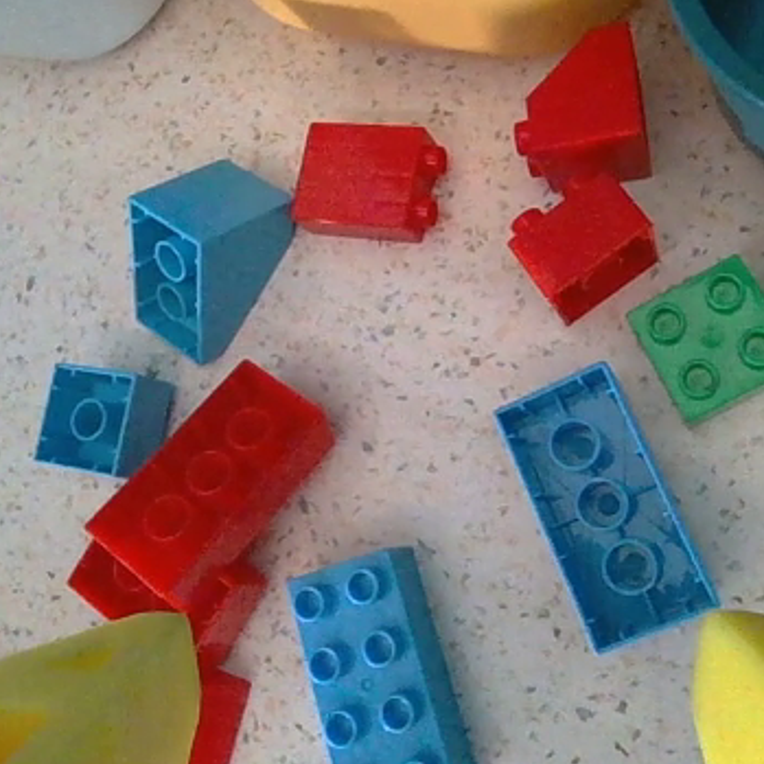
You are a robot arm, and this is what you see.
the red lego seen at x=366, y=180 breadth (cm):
4
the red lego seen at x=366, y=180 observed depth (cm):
25
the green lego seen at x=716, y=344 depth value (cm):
21
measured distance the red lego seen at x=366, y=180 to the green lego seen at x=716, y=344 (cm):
11
